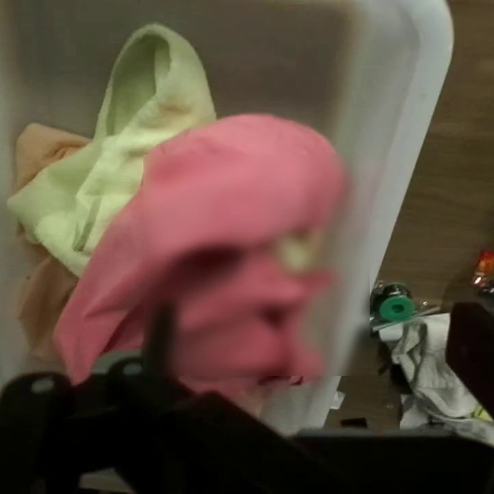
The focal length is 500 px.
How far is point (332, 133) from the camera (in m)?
0.334
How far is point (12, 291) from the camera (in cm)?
39.4
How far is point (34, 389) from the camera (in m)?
0.105
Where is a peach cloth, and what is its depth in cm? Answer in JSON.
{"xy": [46, 145], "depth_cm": 35.0}
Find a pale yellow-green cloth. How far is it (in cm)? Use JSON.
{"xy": [68, 204], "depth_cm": 34.3}
